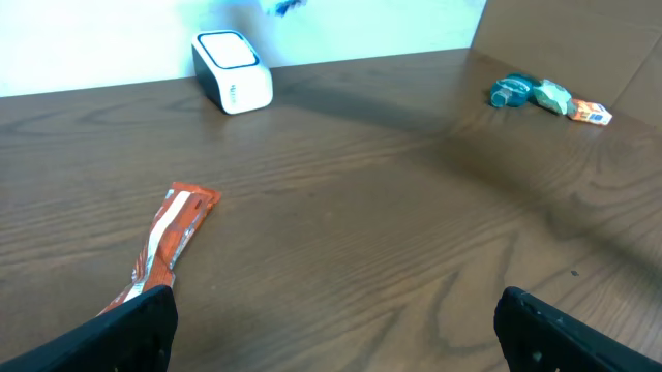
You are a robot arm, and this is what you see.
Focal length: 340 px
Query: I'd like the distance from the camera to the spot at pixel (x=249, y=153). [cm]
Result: 44.6cm
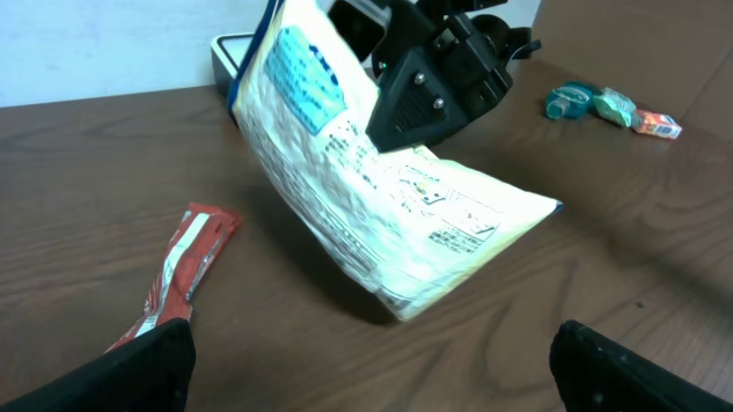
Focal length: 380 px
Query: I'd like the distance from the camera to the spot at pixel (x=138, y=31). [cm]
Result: 50.7cm
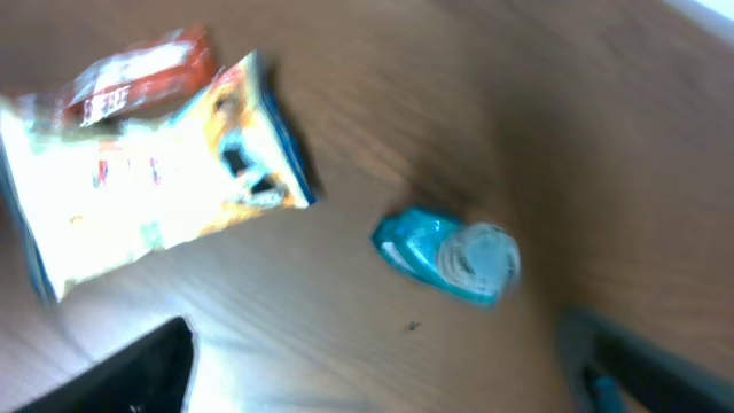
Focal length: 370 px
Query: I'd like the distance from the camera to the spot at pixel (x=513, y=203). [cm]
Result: 36.5cm
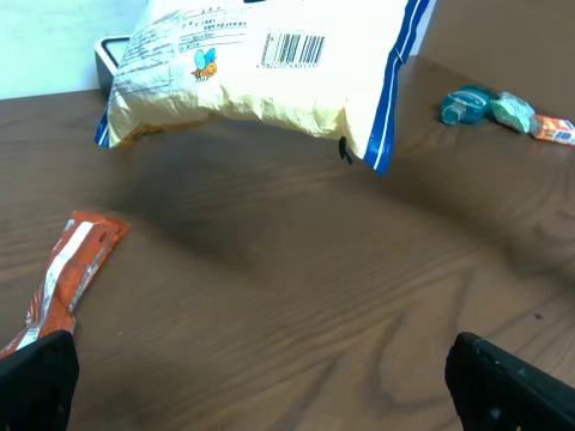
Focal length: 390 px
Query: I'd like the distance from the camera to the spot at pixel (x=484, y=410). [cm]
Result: 8.4cm
